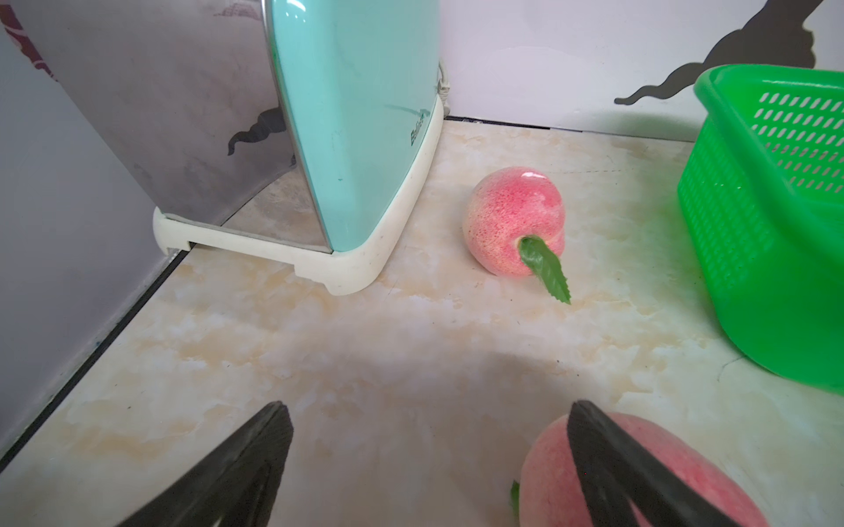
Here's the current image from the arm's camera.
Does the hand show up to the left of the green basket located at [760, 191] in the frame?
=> Yes.
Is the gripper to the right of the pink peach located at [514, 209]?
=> No.
